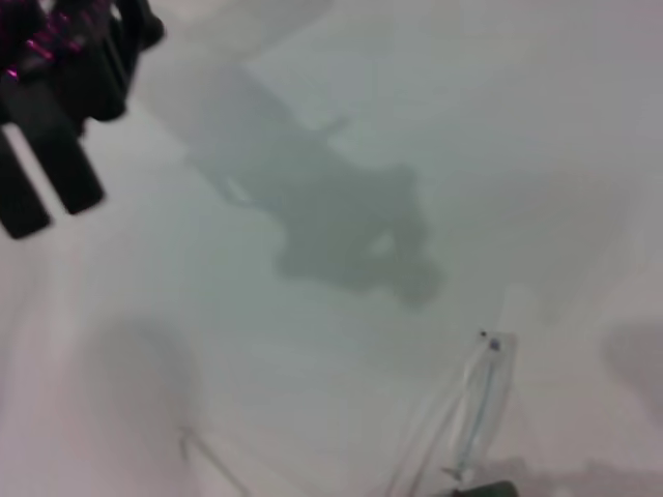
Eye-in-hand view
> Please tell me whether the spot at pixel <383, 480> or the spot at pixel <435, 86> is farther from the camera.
the spot at pixel <435, 86>
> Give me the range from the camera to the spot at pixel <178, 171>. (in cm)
approximately 41 centimeters
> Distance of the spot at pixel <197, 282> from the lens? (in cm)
approximately 38 centimeters
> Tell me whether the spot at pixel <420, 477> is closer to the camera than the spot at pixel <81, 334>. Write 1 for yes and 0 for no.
1
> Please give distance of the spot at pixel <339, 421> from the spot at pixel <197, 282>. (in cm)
approximately 12 centimeters
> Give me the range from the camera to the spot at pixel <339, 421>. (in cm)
approximately 33 centimeters
